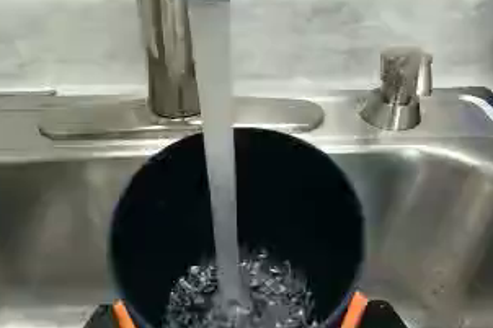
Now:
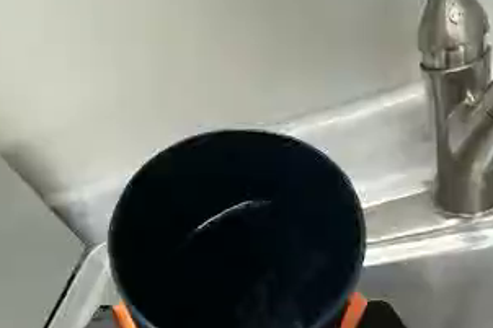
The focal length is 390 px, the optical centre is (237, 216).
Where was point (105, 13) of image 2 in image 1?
out of view
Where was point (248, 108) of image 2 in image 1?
out of view
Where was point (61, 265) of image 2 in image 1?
out of view
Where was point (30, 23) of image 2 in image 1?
out of view
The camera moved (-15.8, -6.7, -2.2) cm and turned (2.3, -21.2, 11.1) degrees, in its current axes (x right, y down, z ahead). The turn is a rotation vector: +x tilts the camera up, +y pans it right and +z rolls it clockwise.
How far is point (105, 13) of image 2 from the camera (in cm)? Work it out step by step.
Same point in image 1: out of view, so can't triangulate
Depth by eye ≈ 40.6 cm
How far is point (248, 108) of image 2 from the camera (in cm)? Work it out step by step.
Same point in image 1: out of view, so can't triangulate
Depth by eye ≈ 46.0 cm
